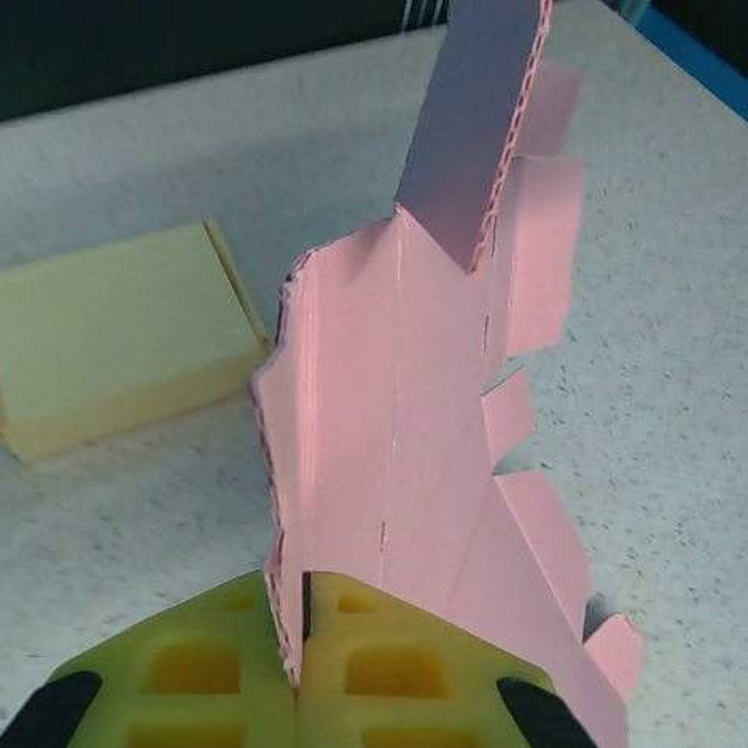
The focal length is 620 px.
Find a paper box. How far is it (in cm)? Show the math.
Location: (115, 338)
Edge pixels: (88, 250), (144, 424)
Apparent size = sqrt((144 - 88)**2 + (424 - 250)**2) = 183 px
Actual size ~ 11.0 cm
Depth = focal length * actual size / apparent size = 620 * 11.0 / 183 = 37.3 cm
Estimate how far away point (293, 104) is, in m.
0.521
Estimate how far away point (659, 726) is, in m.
0.304
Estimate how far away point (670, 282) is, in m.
0.454
